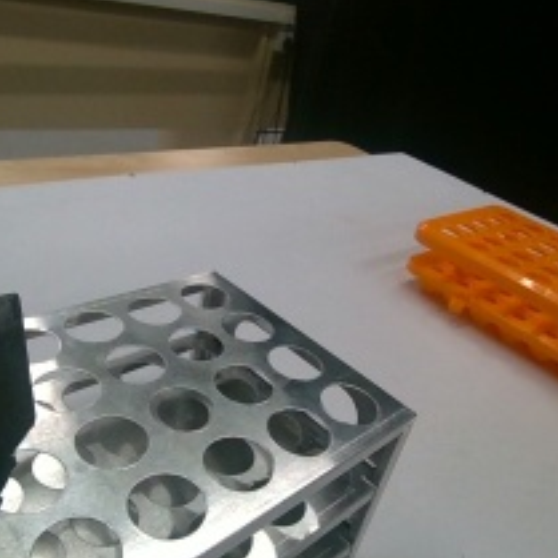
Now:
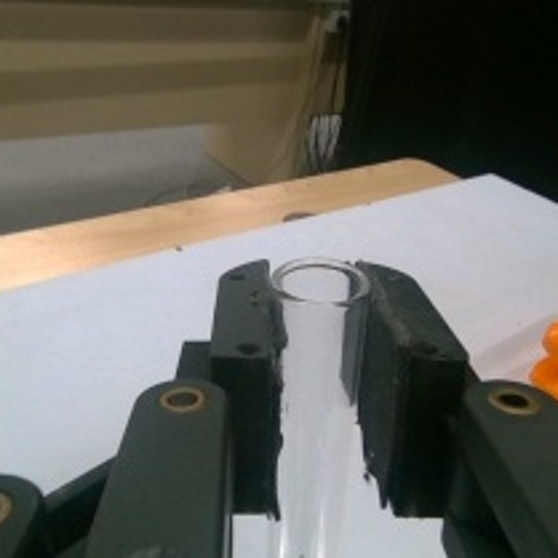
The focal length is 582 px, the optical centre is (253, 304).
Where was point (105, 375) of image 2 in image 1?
[70, 243]
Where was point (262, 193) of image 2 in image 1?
[206, 154]
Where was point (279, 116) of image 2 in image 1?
[227, 126]
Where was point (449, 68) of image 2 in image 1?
[382, 86]
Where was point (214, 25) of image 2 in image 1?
[169, 36]
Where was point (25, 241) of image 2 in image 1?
out of view
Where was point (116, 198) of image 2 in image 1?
hidden
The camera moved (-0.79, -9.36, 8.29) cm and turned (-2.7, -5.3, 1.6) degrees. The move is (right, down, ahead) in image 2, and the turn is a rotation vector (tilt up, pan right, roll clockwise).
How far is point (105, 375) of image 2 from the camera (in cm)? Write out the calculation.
Match in image 1: (70, 243)
Lens distortion: small
Corrected for the turn = (70, 243) rotated by (2.7, 5.3, -1.6) degrees = (125, 221)
Shift in y = 221 - 375 = -154 px
Pixels from centre = 221 - 304 = -83 px
Depth = (focal length * move down - pixels from centre * move ahead) / shift = (582 * (-9.36) - (-83) * 8.29) / (-154) = (-5447.52 - (-688.07)) / (-154) = -4759.45 / (-154) = 30.9 cm
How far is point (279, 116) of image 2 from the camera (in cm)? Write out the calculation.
Match in image 1: (227, 126)
Lens distortion: small
Corrected for the turn = (227, 126) rotated by (2.7, 5.3, -1.6) degrees = (275, 96)
Shift in y = 96 - 116 = -20 px
Pixels from centre = 96 - 304 = -208 px
Depth = (focal length * move down - pixels from centre * move ahead) / shift = (582 * (-9.36) - (-208) * 8.29) / (-20) = (-5447.52 - (-1724.32)) / (-20) = -3723.2 / (-20) = 186.2 cm
